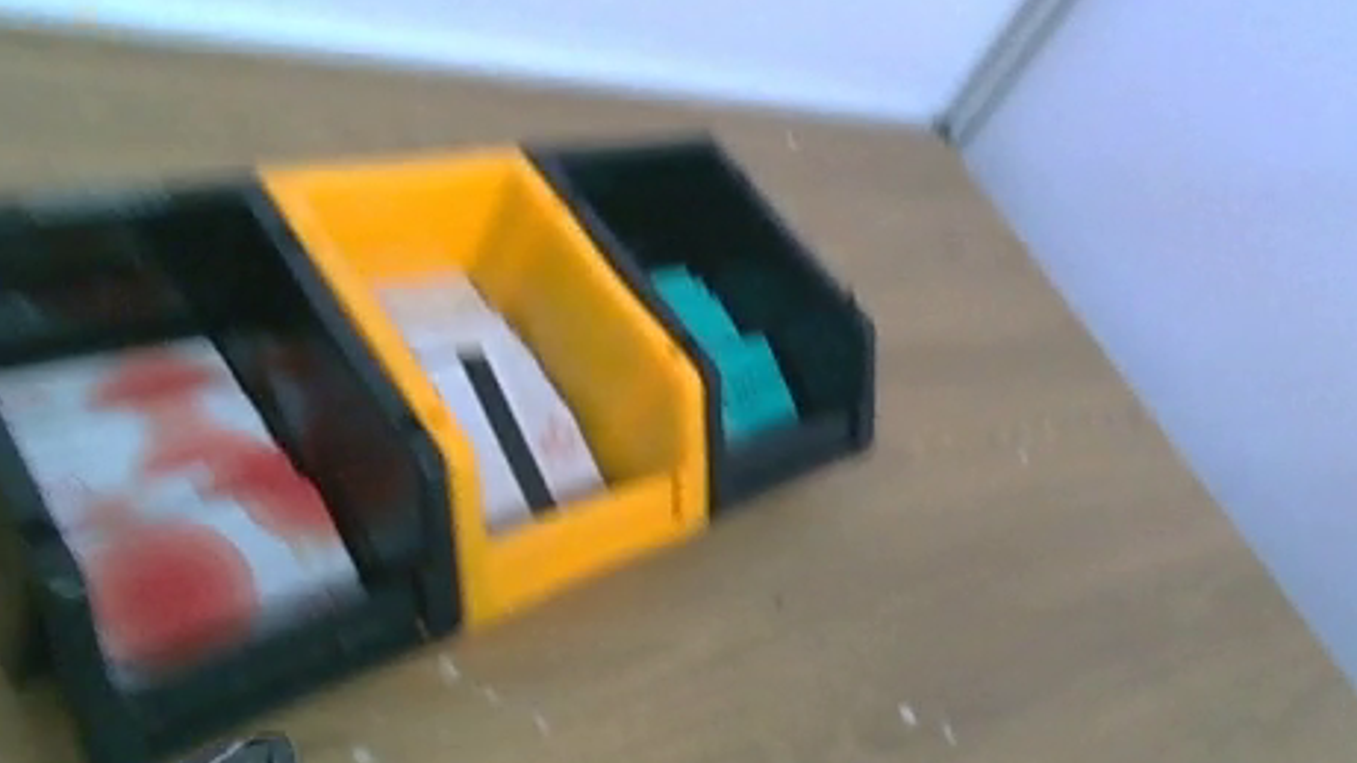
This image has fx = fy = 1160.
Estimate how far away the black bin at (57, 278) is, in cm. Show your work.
Physical size ≈ 17.9 cm
Edge pixels: (51, 197), (282, 701)
Size in pixels = √((282 - 51)² + (701 - 197)²) = 554 px
Distance from the camera = focal length × physical size / size in pixels = 1160 × 17.9 / 554 = 37.5 cm
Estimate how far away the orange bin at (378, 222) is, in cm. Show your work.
Physical size ≈ 18.4 cm
Edge pixels: (425, 159), (612, 566)
Size in pixels = √((612 - 425)² + (566 - 159)²) = 448 px
Distance from the camera = focal length × physical size / size in pixels = 1160 × 18.4 / 448 = 47.6 cm
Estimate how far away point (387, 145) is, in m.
0.59
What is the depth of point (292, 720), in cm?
38.0
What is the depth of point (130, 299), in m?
0.42
